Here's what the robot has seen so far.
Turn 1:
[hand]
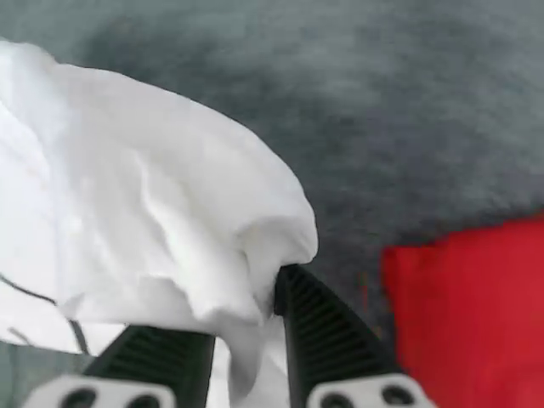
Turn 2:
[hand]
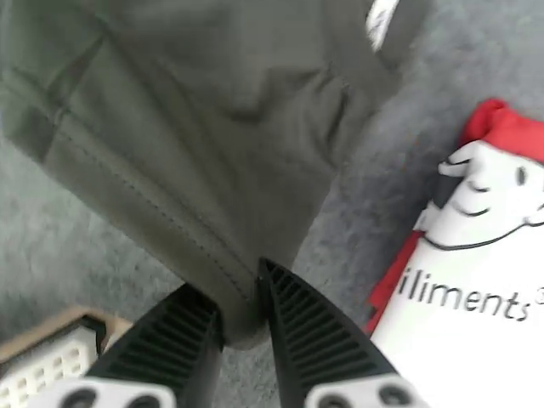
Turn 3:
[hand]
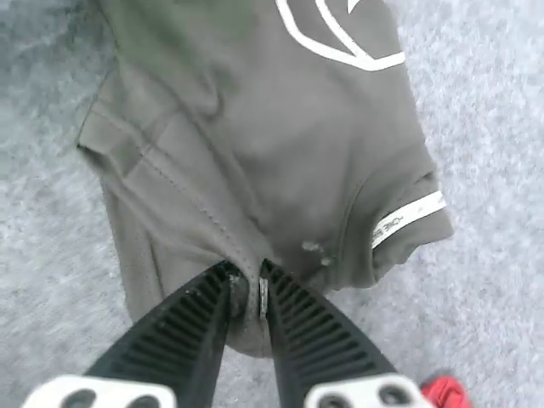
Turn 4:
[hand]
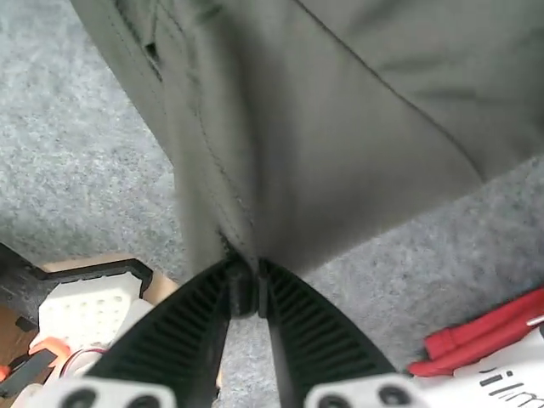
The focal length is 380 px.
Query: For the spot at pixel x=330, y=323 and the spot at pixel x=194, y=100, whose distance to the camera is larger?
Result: The spot at pixel x=194, y=100.
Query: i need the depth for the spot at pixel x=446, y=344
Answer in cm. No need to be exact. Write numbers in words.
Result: Twenty-two centimetres.
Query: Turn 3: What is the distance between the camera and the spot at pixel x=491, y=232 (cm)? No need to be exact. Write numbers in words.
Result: Twenty-eight centimetres.
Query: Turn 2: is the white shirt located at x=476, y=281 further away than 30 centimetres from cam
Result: No.
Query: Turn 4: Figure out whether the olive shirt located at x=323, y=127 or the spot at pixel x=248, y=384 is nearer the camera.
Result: The olive shirt located at x=323, y=127.
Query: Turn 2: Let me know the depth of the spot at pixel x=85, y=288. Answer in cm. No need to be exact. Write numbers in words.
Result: Twenty-two centimetres.
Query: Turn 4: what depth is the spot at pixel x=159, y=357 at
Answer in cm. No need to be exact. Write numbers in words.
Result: Nine centimetres.
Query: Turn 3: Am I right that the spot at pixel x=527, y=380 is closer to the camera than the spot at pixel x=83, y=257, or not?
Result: No.
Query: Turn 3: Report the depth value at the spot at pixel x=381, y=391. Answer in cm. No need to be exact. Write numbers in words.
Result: Eight centimetres.
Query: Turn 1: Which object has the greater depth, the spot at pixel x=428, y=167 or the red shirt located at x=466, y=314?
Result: The spot at pixel x=428, y=167.
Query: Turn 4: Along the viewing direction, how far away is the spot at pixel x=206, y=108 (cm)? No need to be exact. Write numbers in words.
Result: Fifteen centimetres.
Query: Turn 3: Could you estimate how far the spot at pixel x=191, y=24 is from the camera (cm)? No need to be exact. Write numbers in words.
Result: Sixteen centimetres.
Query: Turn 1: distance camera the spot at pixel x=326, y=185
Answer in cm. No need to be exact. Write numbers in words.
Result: Twenty-one centimetres.
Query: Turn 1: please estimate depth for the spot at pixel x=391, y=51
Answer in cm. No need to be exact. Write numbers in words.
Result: Twenty-two centimetres.
